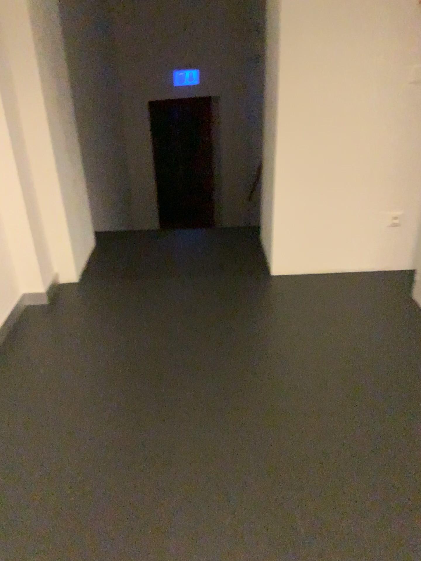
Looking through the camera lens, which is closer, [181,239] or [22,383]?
[22,383]

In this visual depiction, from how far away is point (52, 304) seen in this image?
2.67m

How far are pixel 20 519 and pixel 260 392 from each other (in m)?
1.00

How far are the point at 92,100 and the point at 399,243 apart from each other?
117 inches

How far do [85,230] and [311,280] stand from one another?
157cm

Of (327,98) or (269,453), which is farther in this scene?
(327,98)

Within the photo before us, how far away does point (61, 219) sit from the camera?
9.15 feet

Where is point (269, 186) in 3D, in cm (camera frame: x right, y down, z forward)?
(37, -55, 291)

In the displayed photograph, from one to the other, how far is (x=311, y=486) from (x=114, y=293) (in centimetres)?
163

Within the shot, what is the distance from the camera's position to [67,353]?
2.28m

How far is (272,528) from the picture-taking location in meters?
1.44

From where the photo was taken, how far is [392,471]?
162 centimetres

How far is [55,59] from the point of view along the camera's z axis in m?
2.60

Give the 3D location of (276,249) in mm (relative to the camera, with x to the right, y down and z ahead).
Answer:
(411, -151, 2891)

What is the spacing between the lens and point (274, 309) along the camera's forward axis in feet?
8.50

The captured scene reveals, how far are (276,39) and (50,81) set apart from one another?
123 centimetres

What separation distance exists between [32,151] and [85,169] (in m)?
1.72

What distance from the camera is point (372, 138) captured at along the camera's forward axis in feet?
8.50

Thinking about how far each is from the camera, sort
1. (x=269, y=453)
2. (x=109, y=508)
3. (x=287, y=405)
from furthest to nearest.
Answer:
(x=287, y=405) > (x=269, y=453) > (x=109, y=508)

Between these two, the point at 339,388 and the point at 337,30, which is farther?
the point at 337,30

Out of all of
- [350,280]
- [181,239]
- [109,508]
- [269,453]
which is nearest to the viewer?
[109,508]

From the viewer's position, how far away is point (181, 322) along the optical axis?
250 cm

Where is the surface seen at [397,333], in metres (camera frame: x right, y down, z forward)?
(0.94, 0.29, 2.36)
